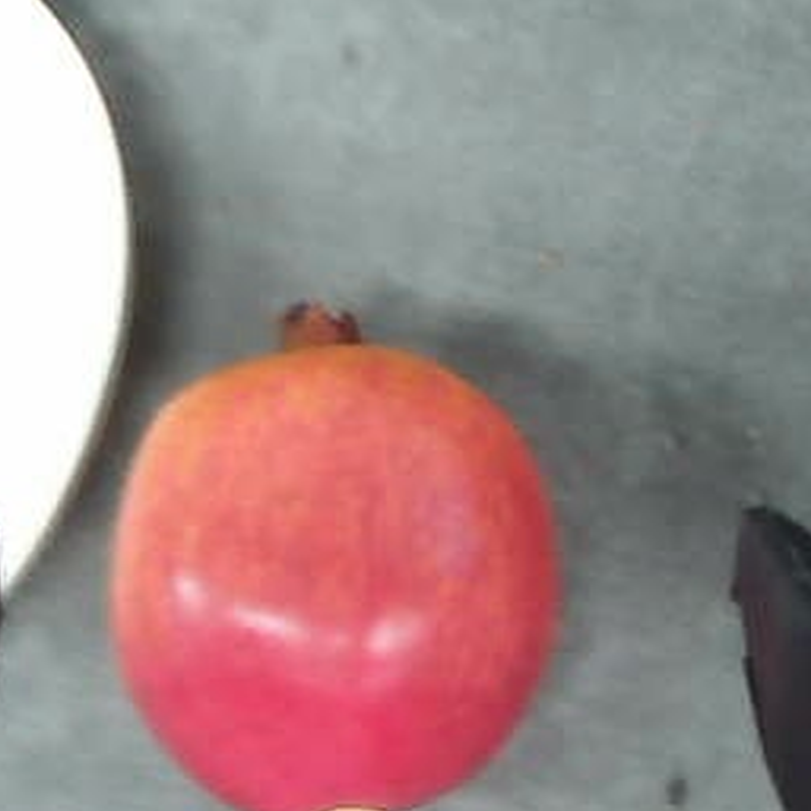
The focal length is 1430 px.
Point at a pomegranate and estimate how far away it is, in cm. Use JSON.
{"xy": [331, 568], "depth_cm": 21.5}
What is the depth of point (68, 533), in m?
0.31
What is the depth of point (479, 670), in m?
0.22
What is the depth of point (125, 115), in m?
0.34
